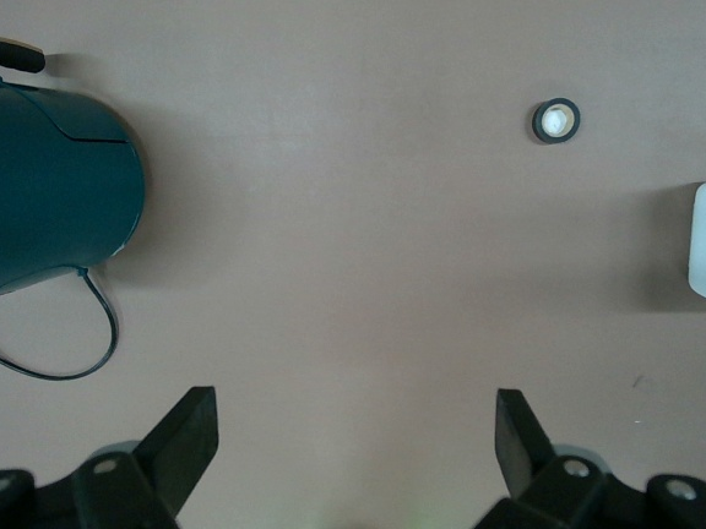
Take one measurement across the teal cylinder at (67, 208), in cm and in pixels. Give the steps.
True size ≈ 20.5 cm
Opposite edges: (67, 93), (67, 271)
Size in pixels = 271 - 93 = 178 px
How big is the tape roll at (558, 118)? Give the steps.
True size ≈ 5.7 cm
Opposite edges: (532, 121), (580, 121)
Size in pixels = 580 - 532 = 48 px
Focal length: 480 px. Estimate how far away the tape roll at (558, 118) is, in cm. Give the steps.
Depth = focal length · true size / size in pixels = 480 · 5.7 / 48 = 57.0 cm
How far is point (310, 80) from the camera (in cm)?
58.5
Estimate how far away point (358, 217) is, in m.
0.61
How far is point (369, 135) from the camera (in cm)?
59.2
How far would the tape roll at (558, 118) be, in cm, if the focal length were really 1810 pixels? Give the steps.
Depth = focal length · true size / size in pixels = 1810 · 5.7 / 48 = 214.9 cm
